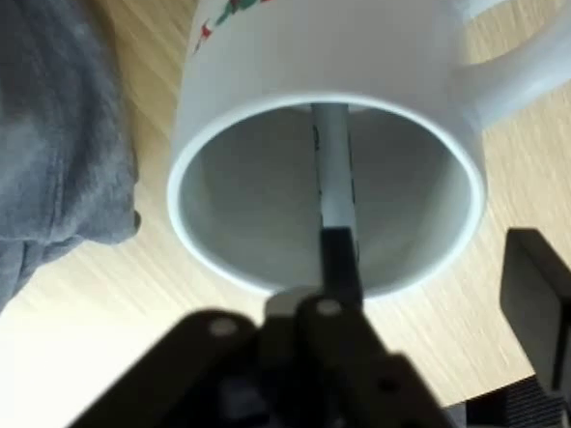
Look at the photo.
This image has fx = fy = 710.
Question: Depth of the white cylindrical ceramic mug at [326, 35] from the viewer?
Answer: About 18.4cm.

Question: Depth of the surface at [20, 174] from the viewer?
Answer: About 25.8cm.

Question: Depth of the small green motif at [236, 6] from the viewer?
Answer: About 20.5cm.

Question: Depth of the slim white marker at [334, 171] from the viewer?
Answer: About 22.1cm.

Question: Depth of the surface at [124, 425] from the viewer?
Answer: About 9.6cm.

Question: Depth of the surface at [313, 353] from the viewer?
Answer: About 11.4cm.

